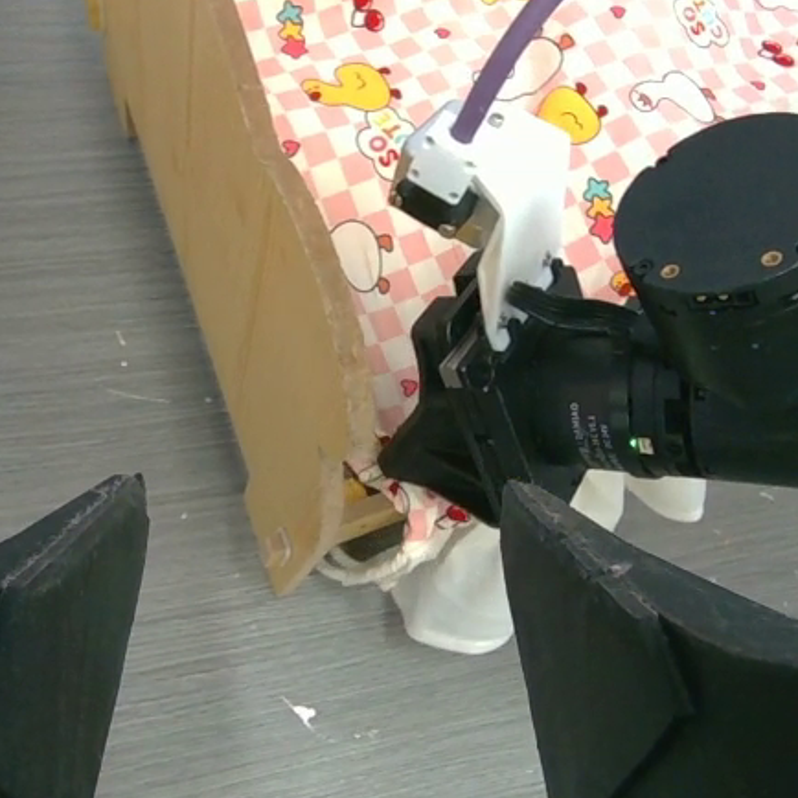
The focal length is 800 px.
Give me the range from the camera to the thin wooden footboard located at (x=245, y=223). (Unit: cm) ~29.7 centimetres.
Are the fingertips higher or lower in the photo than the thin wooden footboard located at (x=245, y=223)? Lower.
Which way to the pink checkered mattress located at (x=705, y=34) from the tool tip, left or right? Right.
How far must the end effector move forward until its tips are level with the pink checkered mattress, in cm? ~36.9 centimetres.
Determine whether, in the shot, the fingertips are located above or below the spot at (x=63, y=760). Above.
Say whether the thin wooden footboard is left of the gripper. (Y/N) Y.
